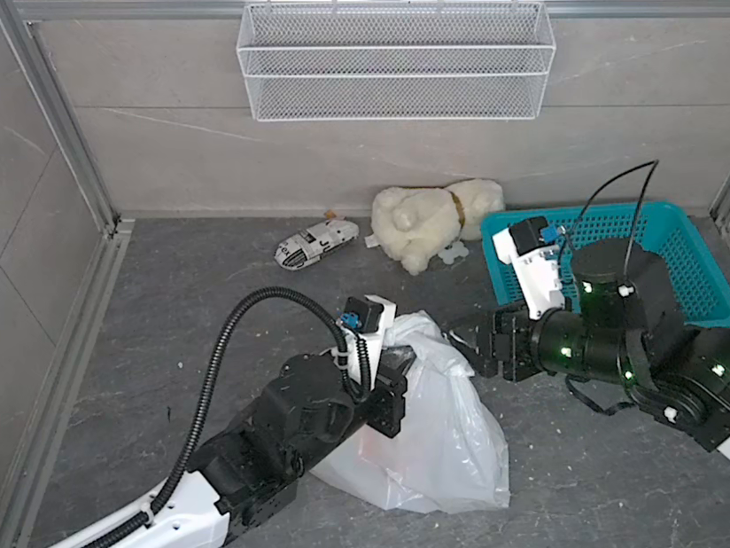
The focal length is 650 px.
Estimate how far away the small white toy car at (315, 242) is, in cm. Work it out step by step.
Real size ≈ 16.5 cm
Endpoints: (274, 262), (356, 221)
Size in pixels = √((356 − 274)² + (262 − 221)²) = 92 px
Depth = focal length × real size ÷ size in pixels = 650 × 16.5 ÷ 92 = 116.6 cm
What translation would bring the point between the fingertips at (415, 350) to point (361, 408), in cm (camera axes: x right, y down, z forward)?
-6.0, 4.6, -9.7
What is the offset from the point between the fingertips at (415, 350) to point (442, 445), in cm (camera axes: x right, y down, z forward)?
3.5, 12.3, 4.9
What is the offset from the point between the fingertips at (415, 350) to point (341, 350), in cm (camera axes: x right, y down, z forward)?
-7.9, -1.5, -11.7
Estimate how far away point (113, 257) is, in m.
1.205
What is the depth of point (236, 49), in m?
0.864
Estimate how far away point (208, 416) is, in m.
0.546
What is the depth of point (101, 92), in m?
1.074
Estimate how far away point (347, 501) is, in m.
0.884
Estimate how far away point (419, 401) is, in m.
0.766
